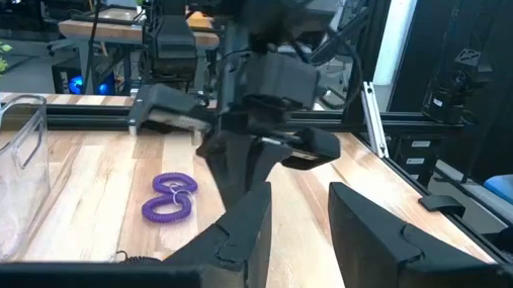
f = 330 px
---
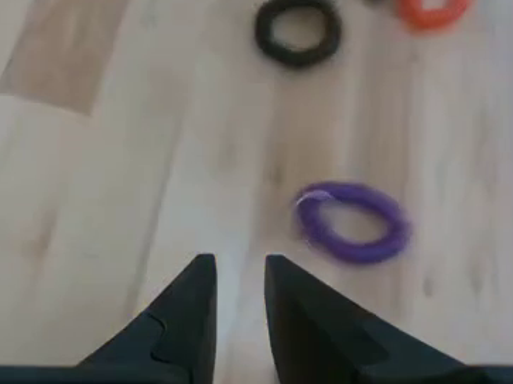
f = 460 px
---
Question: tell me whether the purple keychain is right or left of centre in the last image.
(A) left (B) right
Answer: B

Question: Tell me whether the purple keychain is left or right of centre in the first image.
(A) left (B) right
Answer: A

